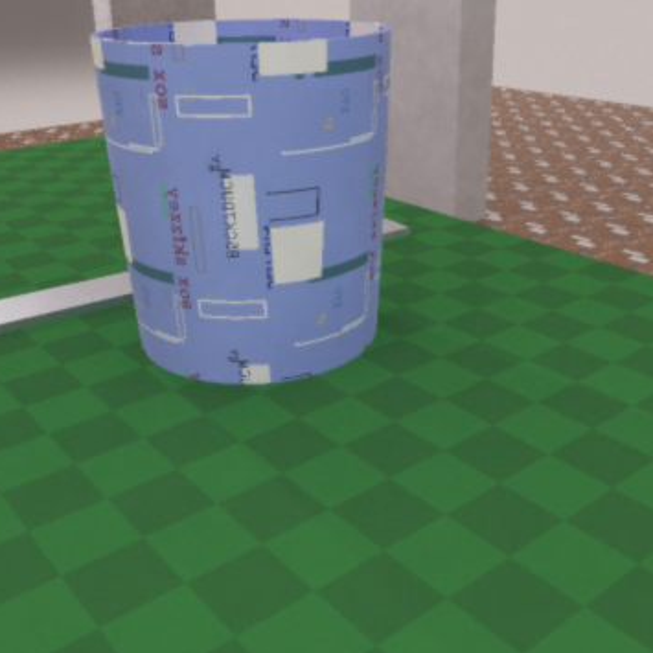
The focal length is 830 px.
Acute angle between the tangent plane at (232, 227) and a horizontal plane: 87 degrees
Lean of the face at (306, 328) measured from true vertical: 3 degrees
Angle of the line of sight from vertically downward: 65 degrees
